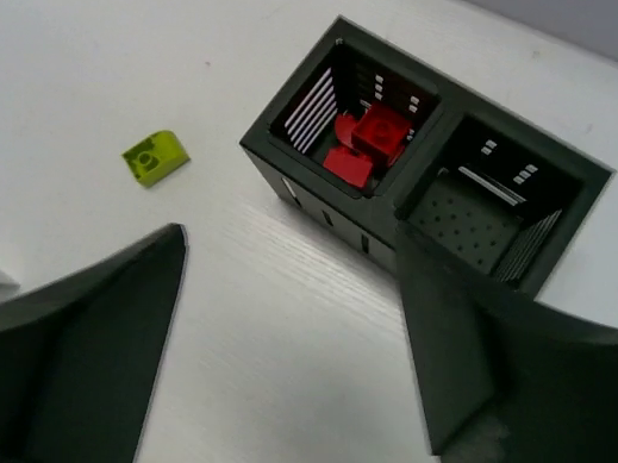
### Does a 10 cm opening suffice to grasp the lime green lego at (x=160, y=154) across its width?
yes

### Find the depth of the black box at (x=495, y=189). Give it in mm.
about 339 mm

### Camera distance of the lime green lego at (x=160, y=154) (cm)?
about 41.3 cm

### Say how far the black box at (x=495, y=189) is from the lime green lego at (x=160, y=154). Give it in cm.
about 28.0 cm

